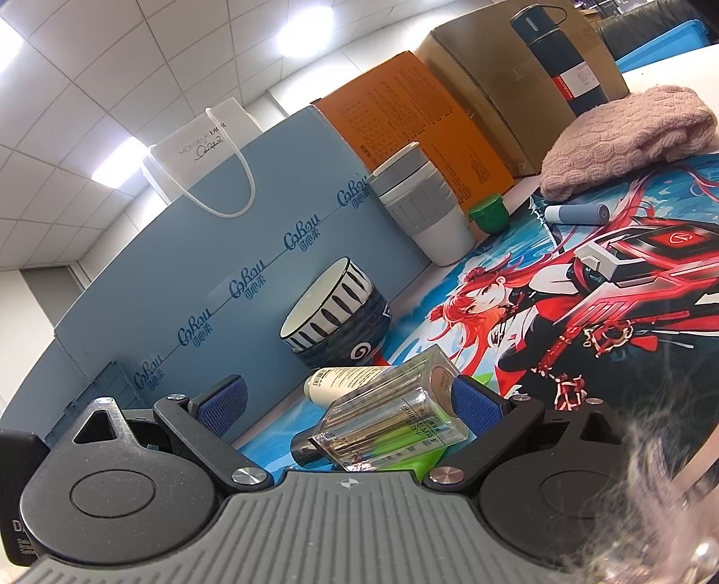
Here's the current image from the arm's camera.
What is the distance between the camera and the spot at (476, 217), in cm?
35.9 centimetres
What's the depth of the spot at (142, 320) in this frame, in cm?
35.3 centimetres
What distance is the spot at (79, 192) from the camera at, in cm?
235.0 centimetres
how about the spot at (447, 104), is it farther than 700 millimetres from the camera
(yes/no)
no
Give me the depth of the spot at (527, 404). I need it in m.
0.080 metres
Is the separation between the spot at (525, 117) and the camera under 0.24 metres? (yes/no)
no
